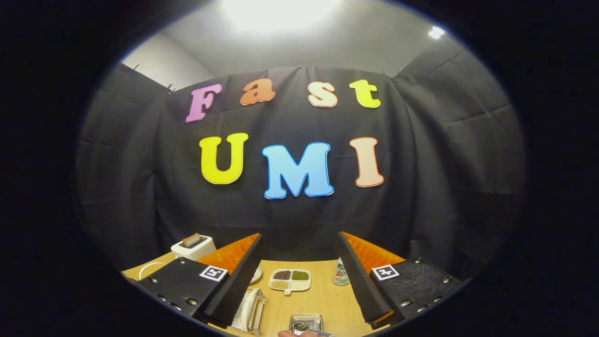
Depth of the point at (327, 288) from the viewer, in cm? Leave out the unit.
38.0
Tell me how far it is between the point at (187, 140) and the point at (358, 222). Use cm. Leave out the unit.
111.5
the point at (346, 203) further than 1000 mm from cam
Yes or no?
no
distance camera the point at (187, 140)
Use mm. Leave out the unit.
743
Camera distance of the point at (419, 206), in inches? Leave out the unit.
24.8
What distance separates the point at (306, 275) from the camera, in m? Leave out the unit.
0.466
